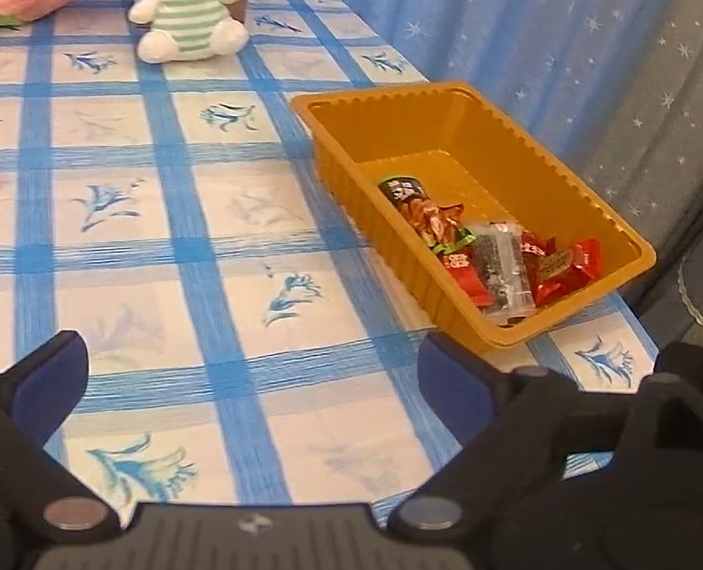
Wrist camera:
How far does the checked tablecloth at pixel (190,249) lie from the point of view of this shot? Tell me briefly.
The distance from the camera to the checked tablecloth at pixel (190,249) is 0.430m.

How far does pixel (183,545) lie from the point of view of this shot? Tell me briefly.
The distance from the camera to pixel (183,545) is 0.058m.

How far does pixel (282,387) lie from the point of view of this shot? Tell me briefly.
The distance from the camera to pixel (282,387) is 0.374m.

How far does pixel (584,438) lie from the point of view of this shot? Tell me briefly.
The distance from the camera to pixel (584,438) is 0.094m.

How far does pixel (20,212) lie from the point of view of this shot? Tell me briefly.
The distance from the camera to pixel (20,212) is 0.401m.

